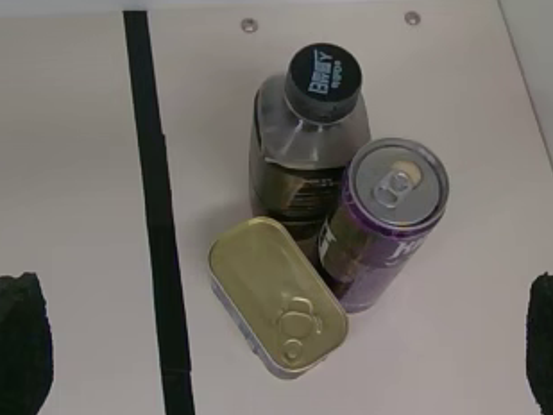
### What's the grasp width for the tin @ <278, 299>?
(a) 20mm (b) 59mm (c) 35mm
(b)

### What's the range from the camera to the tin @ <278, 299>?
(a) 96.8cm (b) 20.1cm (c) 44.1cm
(c)

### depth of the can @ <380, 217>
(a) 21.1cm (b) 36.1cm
(b)

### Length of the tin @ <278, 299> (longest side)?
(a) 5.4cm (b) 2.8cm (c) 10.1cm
(c)

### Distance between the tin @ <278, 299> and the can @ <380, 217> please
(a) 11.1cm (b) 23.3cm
(a)

